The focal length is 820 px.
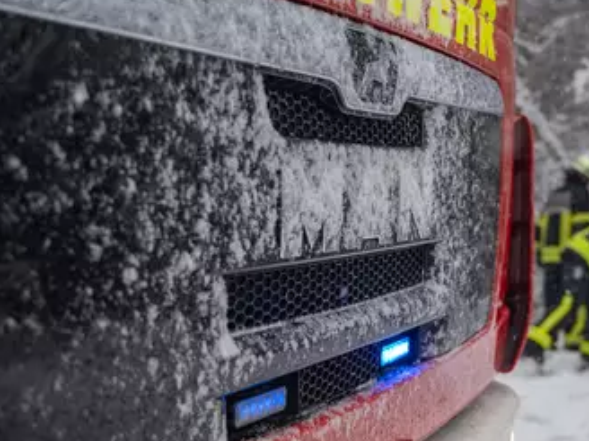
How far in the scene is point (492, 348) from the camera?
2.09 meters

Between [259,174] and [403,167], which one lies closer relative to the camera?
[259,174]

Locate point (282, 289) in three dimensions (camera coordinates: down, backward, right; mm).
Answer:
(106, -1261, -17)

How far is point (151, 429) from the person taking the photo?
102 centimetres

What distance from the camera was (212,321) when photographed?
1090mm

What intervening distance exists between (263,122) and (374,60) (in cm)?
32

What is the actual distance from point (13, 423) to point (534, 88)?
12006mm

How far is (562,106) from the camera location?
12.1 meters

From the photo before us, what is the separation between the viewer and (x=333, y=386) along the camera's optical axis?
143 centimetres

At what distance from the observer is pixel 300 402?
4.35ft

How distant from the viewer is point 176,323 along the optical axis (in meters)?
1.04

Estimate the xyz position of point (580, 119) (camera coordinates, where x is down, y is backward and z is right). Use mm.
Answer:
(-1514, -11976, 4264)

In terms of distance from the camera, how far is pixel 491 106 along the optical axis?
1943 mm

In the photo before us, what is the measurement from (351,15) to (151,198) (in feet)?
1.72

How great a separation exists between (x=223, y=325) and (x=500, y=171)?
115 cm

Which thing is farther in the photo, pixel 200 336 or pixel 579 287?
pixel 579 287

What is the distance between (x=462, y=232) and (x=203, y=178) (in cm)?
91

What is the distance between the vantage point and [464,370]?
74.5 inches

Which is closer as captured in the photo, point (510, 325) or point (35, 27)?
point (35, 27)

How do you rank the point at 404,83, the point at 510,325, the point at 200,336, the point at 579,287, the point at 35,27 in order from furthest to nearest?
1. the point at 579,287
2. the point at 510,325
3. the point at 404,83
4. the point at 200,336
5. the point at 35,27

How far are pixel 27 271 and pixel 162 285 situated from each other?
0.18 m

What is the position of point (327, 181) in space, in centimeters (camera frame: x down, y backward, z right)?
(-6, -130, 5)

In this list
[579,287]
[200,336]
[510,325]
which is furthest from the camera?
[579,287]
